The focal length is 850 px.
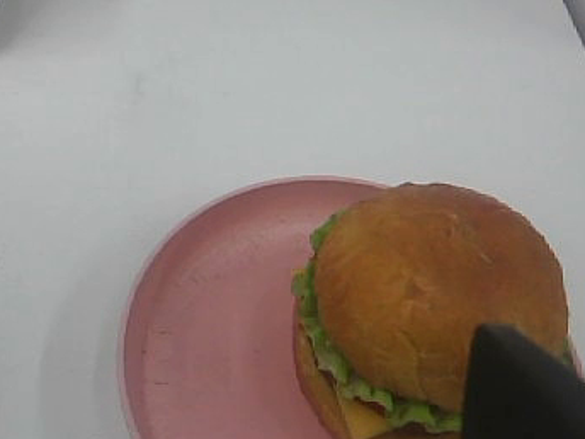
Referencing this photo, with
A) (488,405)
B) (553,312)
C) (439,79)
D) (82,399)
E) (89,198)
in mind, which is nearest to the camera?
(488,405)

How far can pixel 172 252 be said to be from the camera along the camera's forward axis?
392mm

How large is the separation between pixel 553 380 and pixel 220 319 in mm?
287

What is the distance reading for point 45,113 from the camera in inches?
19.13

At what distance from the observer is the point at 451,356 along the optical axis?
296 millimetres

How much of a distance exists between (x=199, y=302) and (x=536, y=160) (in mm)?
219

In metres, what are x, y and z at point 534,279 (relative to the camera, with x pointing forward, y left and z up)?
(0.305, -0.084, -0.020)

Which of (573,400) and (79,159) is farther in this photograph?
(79,159)

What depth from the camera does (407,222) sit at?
31.4 cm

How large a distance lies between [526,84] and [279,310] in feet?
0.789

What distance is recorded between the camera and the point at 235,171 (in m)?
0.468

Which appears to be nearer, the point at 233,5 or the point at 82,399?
the point at 82,399

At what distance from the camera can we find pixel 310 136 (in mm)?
489

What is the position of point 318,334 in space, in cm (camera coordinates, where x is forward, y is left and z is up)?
(32.9, -1.0, -4.3)

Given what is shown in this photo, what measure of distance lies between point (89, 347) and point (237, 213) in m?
0.094

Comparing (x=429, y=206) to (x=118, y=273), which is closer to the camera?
(x=429, y=206)

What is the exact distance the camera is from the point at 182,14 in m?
0.552

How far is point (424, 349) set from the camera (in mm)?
298

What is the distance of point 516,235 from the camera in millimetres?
311

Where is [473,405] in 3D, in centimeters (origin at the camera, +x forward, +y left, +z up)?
(12.9, -2.6, -2.7)

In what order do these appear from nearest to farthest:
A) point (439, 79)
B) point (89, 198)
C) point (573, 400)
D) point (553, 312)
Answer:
point (573, 400), point (553, 312), point (89, 198), point (439, 79)

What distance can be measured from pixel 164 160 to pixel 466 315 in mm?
226

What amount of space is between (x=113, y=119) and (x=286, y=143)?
4.01 inches
